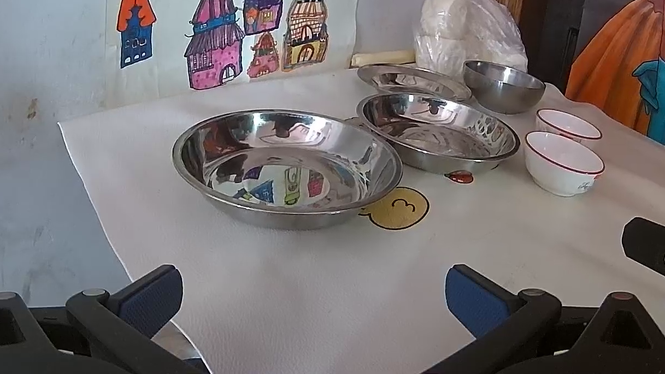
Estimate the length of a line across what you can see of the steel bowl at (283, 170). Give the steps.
True size ≈ 15.4 cm
Edges: (172, 158), (399, 181)
Size in the image = √((399 − 172)² + (181 − 158)²) = 228 px
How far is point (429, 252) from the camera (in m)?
0.257
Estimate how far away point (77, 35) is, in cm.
33.3
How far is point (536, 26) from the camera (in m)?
0.861
